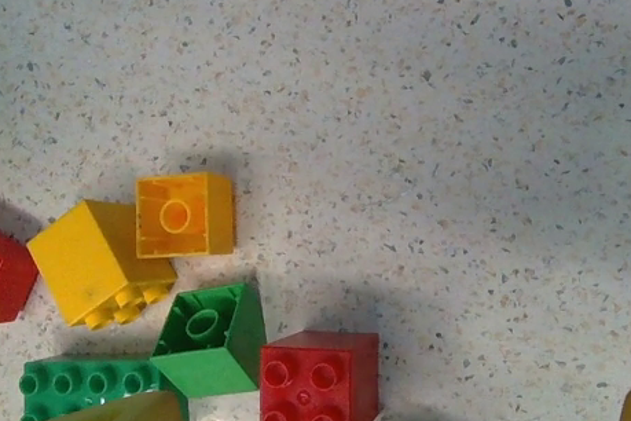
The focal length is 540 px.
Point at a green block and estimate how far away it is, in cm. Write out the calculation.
Pixel: (211, 343)
Edge pixels: (155, 347), (265, 335)
Apparent size = sqrt((265 - 155)^2 + (347 - 335)^2) = 111 px
Actual size: about 4.0 cm
Distance = focal length * actual size / apparent size = 540 * 4.0 / 111 = 19.5 cm
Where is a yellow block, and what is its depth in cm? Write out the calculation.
Pixel: (94, 274)
Edge pixels: (67, 214), (135, 318)
Apparent size = sqrt((135 - 67)^2 + (318 - 214)^2) = 124 px
Actual size: about 4.9 cm
Distance = focal length * actual size / apparent size = 540 * 4.9 / 124 = 21.3 cm
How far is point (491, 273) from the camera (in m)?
0.201
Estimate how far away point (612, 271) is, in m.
0.192
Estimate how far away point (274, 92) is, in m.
0.224
